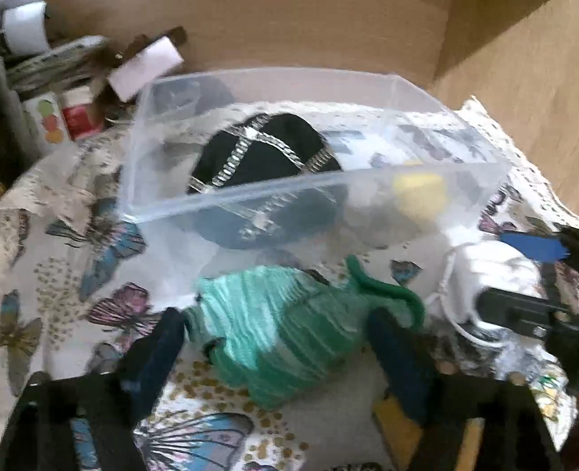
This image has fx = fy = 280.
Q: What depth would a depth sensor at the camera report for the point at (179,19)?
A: About 0.224 m
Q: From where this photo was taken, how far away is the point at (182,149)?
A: About 0.234 m
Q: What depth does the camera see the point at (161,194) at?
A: About 0.194 m
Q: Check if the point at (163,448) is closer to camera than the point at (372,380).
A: Yes
